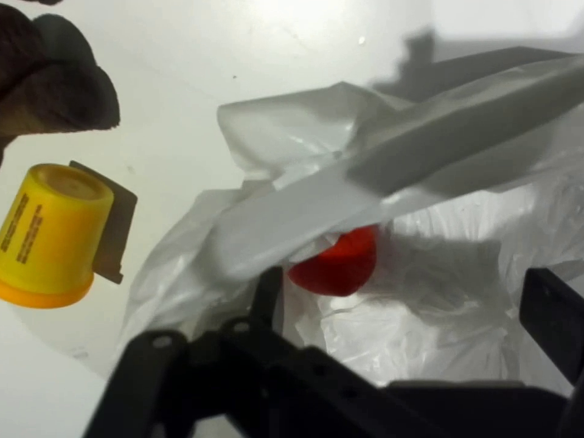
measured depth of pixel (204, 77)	0.204 metres
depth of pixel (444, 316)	0.202 metres
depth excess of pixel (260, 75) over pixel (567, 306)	0.072 metres
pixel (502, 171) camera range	0.122 metres
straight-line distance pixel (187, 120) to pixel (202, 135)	0.010 metres
